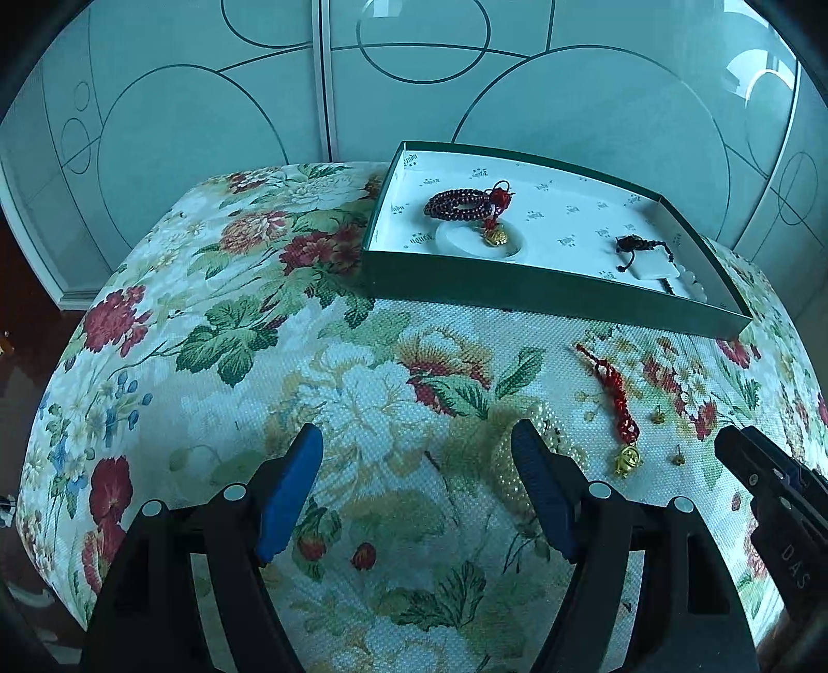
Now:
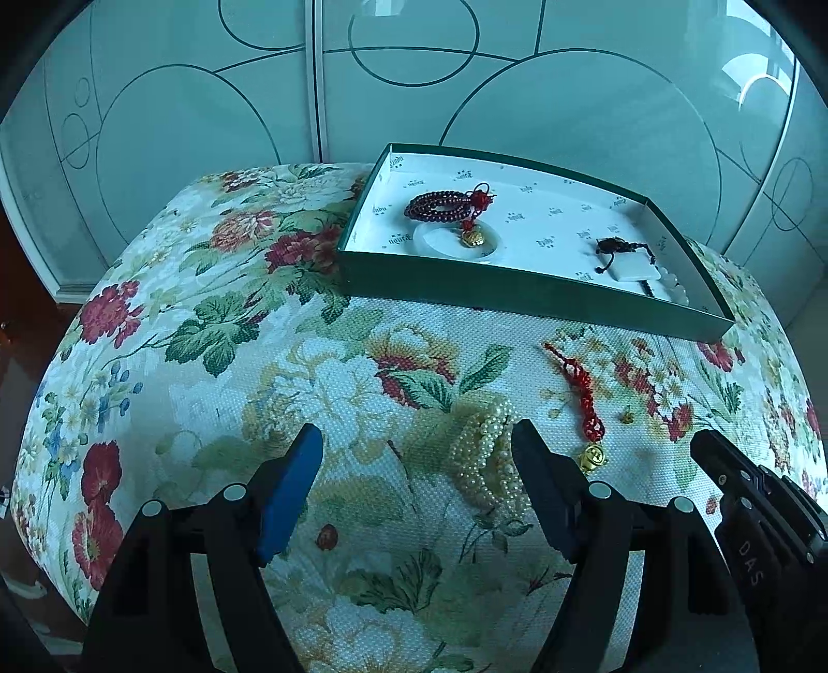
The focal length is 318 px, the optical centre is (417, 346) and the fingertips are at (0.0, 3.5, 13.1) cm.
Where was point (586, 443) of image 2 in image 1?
[621, 445]
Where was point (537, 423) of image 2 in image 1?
[574, 427]
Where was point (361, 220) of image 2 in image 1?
[382, 218]
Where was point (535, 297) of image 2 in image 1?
[562, 297]
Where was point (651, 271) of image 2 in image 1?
[670, 269]
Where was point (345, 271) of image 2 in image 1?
[368, 271]
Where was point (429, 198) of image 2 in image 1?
[449, 196]
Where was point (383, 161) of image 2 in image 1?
[398, 159]
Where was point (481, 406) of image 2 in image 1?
[517, 411]
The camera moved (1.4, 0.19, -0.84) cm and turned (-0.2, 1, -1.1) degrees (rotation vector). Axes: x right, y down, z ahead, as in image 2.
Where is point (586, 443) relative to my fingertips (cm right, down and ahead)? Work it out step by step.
Match in image 1: (621, 445)
Lens distortion: too large to triangulate
Depth ≈ 14.9 cm
Right of the camera ≈ 9.1 cm
Down from the camera ≈ 5.3 cm
From the fingertips = (right, down, depth) - fingertips = (9.1, 5.3, 14.9) - (0.0, 3.5, 13.1) = (9.1, 1.8, 1.8) cm
Between the fingers? no
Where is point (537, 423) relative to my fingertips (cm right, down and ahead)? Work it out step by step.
Match in image 1: (574, 427)
Lens distortion: too large to triangulate
Depth ≈ 15.6 cm
Right of the camera ≈ 6.3 cm
Down from the camera ≈ 4.1 cm
From the fingertips = (right, down, depth) - fingertips = (6.3, 4.1, 15.6) - (0.0, 3.5, 13.1) = (6.3, 0.6, 2.5) cm
Between the fingers? no
